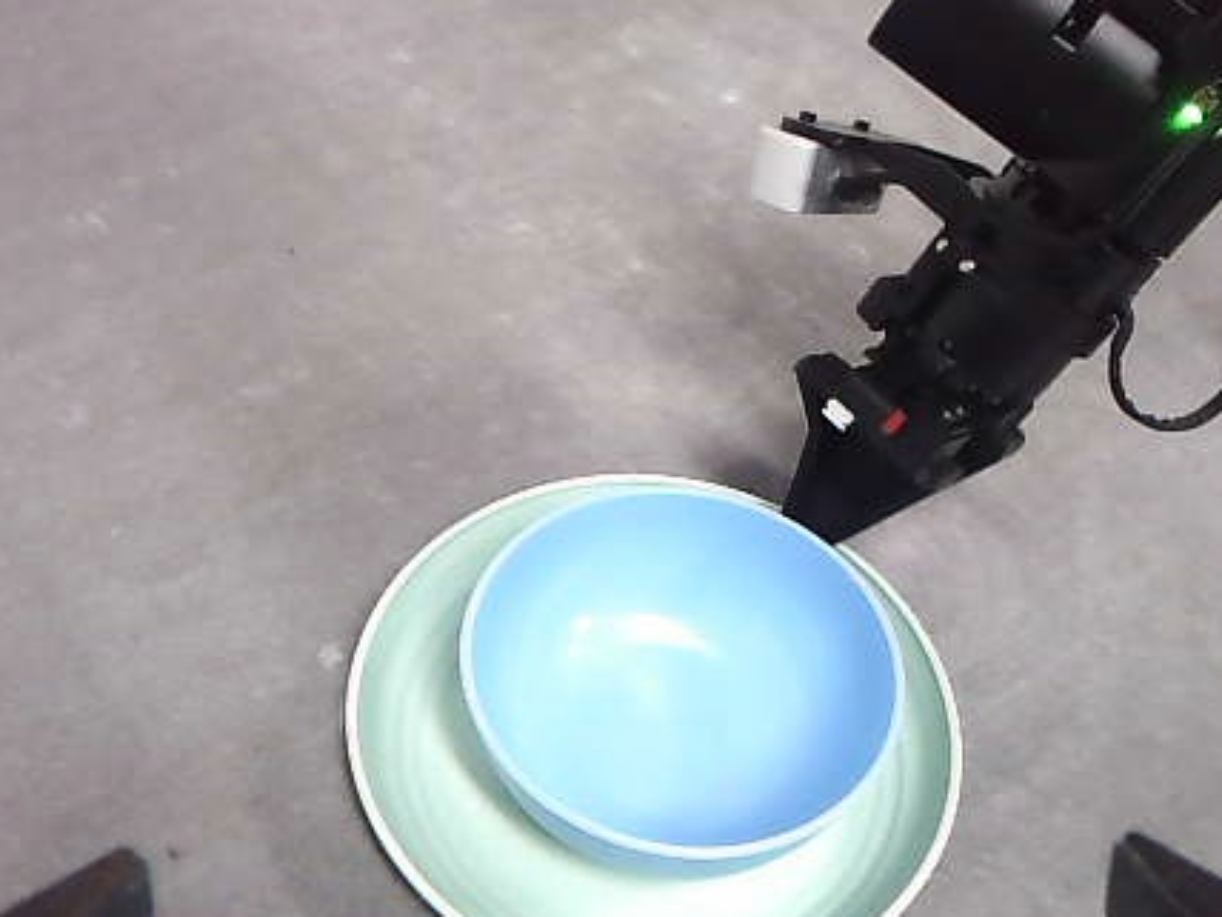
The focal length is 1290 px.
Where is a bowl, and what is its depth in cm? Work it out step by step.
Position in the image: (686, 681)
Edge pixels: (463, 678), (900, 678)
Span in pixels = 900 - 463 = 437 px
Real span: about 13.9 cm
Depth = focal length * real span / span in pixels = 1290 * 13.9 / 437 = 41.0 cm
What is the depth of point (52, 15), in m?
0.676
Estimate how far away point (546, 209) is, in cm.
61.9
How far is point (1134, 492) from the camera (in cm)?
54.1
